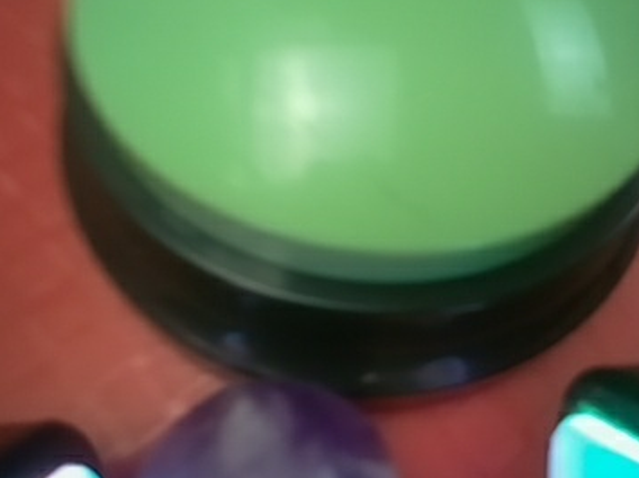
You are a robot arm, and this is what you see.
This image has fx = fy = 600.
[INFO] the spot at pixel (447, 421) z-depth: 8cm
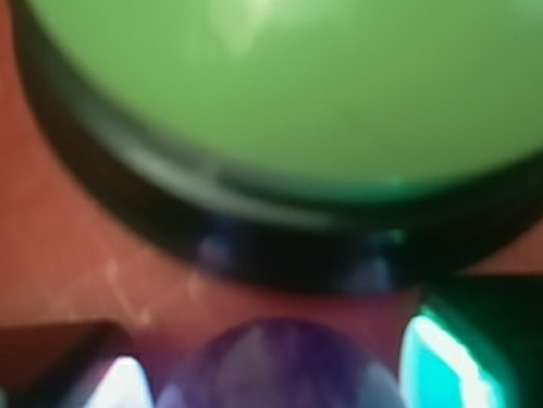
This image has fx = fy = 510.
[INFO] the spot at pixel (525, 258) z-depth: 8cm
